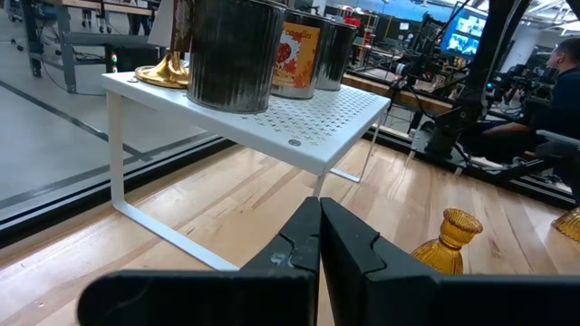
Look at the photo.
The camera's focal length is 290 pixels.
How much distance separates the camera from pixel (71, 157)? Round it. Don't use digits. one hundred ninety-six centimetres
How far into the scene is pixel (69, 76), counting from the camera? Round it. Don't use digits. two hundred eighty-eight centimetres
How much farther from the viewer is pixel (35, 110) than pixel (427, 43)? Round it. Don't use digits. fifty-eight centimetres
Checking: how far is pixel (71, 157) from pixel (166, 161)? Round it. Don't use digits. two hundred one centimetres
